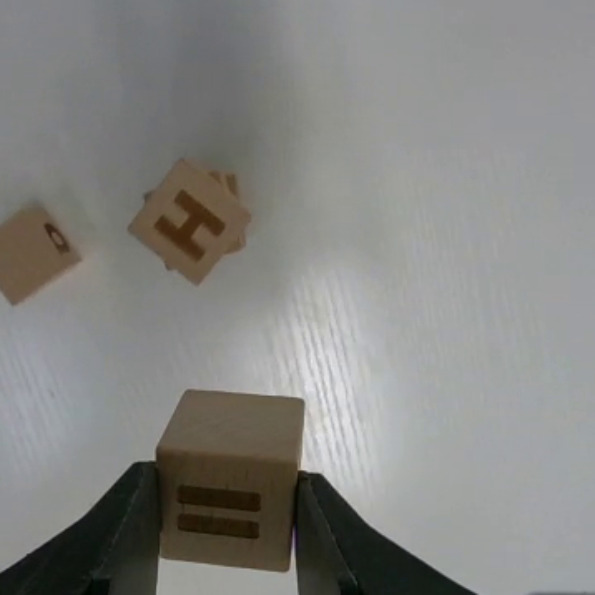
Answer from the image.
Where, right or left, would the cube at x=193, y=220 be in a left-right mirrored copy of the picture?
Right.

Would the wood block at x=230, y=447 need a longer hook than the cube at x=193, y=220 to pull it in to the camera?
No.

